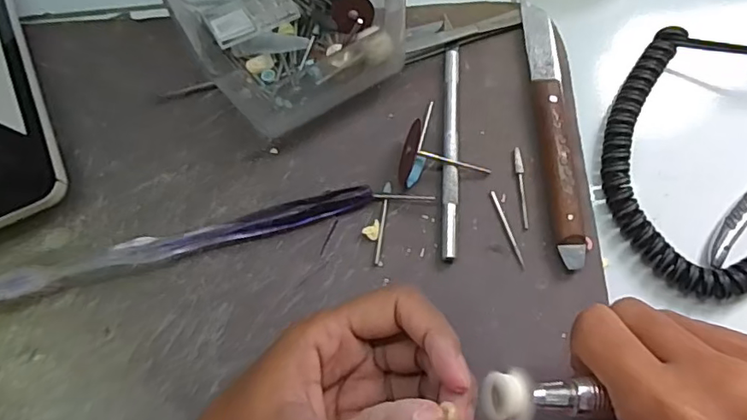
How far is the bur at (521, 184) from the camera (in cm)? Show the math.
Opposite edges: (516, 147), (526, 231)
Physical size ≈ 4.5 cm
Apparent size = √((526 - 516)² + (231 - 147)²) = 85 px
Focal length ≈ 550 px
Distance from the camera = focal length · physical size / apparent size = 550 · 4.5 / 85 = 29.1 cm
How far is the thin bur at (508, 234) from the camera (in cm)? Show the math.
Opposite edges: (491, 189), (522, 269)
Physical size ≈ 4.4 cm
Apparent size = √((522 - 491)² + (269 - 189)²) = 86 px
Distance from the camera = focal length · physical size / apparent size = 550 · 4.4 / 86 = 28.1 cm
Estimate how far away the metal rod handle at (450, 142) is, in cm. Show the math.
Opposite edges: (450, 49), (449, 263)
Physical size ≈ 11.5 cm
Apparent size = √((450 - 449)² + (263 - 49)²) = 214 px
Distance from the camera = focal length · physical size / apparent size = 550 · 11.5 / 214 = 29.6 cm
